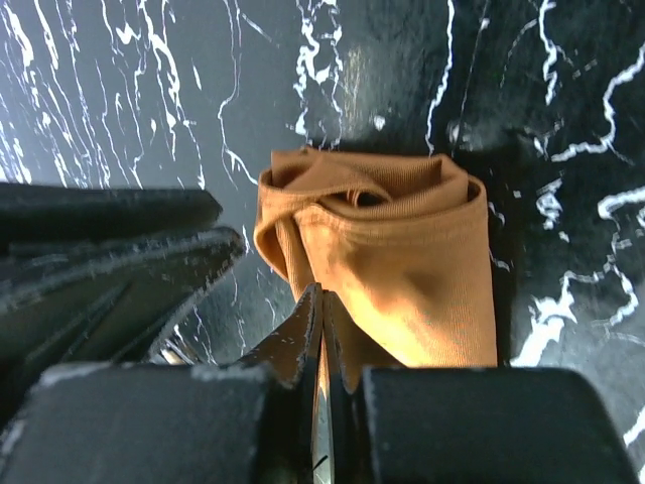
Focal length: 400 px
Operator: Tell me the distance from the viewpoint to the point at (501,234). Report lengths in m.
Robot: Its depth is about 0.125 m.
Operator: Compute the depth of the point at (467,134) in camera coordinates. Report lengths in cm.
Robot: Looks like 11.9 cm.
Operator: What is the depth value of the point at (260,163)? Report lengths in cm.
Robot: Close to 18.5 cm.
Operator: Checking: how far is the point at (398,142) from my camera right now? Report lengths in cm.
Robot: Roughly 13.5 cm from the viewpoint.
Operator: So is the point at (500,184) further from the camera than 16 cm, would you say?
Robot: no
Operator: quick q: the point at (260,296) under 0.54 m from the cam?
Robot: yes
